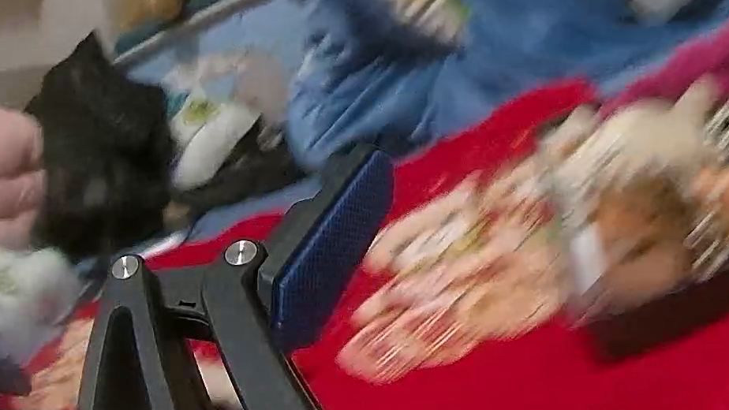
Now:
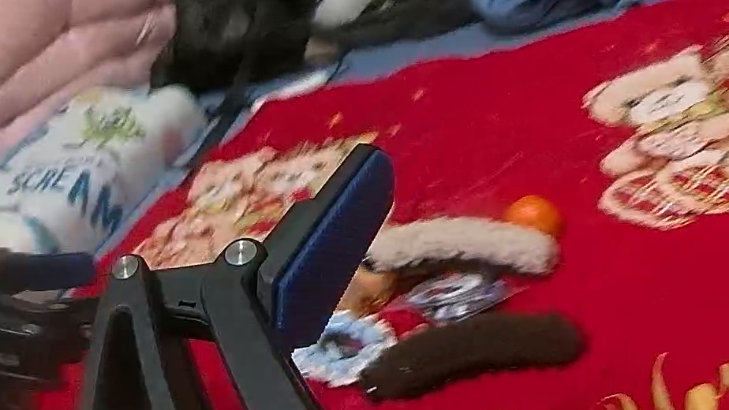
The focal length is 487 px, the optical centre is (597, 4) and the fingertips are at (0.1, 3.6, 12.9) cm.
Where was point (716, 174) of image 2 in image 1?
[444, 320]
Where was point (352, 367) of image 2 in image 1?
out of view
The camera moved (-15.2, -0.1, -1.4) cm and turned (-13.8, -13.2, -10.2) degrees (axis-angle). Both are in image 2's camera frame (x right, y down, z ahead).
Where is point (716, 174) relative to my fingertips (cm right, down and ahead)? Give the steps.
In image 1: (444, 320)
Lens distortion: too large to triangulate
Depth by eye ≈ 33.8 cm
Right of the camera ≈ 8.9 cm
Down from the camera ≈ 12.6 cm
From the fingertips = (right, down, depth) − fingertips = (8.9, 12.6, 33.8) − (0.1, 3.6, 12.9) = (8.8, 9.0, 20.9) cm
Between the fingers? no
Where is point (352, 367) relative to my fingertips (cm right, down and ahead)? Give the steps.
In image 1: out of view, so can't triangulate
Depth by eye ≈ 19.4 cm
Right of the camera ≈ -14.1 cm
Down from the camera ≈ 20.9 cm
From the fingertips = (right, down, depth) − fingertips = (-14.1, 20.9, 19.4) − (0.1, 3.6, 12.9) = (-14.2, 17.3, 6.5) cm
Between the fingers? no
